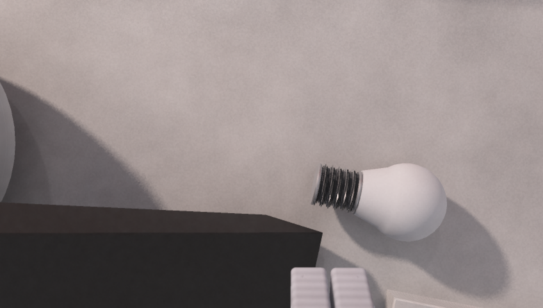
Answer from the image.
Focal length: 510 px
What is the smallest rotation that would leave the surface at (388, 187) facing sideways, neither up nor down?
~60°.

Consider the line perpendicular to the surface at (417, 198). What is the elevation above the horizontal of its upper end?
~80°.

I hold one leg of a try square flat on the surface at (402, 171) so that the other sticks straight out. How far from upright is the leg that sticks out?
~59°.

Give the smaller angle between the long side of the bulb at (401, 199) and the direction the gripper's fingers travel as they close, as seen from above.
~11°.

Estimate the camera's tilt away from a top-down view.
~1°.

